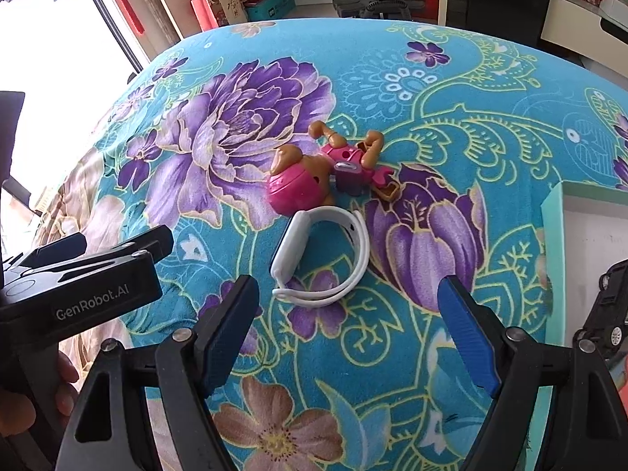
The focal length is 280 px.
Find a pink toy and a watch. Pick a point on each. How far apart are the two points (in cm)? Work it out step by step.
Pink toy: at (298, 183), depth ≈ 14.7 cm
Watch: at (291, 248), depth ≈ 13.4 cm
Gap in the image plane ≈ 3.3 cm
Depth gap = 14.7 - 13.4 = 1.3 cm
Total distance = sqrt(gap in the image plane^2 + depth gap^2) = sqrt(3.3^2 + 1.3^2) = 3.5 cm
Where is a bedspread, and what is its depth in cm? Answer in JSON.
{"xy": [361, 386], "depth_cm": 12.2}
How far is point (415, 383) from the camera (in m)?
0.12
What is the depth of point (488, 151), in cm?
18.0
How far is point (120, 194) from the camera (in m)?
0.21
